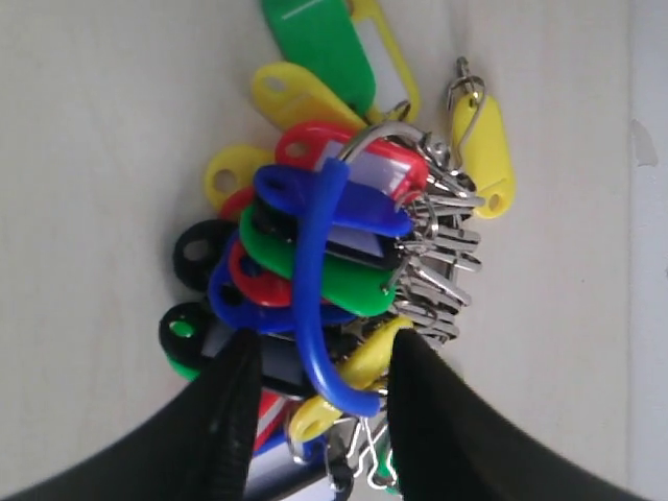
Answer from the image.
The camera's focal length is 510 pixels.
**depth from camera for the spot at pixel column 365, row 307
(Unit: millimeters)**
138 mm

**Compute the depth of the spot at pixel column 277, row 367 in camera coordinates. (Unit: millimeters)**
134 mm

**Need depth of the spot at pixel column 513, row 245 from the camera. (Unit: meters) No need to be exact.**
0.21 m

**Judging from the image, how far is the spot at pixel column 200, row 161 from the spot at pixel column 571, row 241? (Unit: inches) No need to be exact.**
6 in

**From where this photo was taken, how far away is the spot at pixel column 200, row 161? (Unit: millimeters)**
143 mm

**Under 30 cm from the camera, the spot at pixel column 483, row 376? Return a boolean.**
true

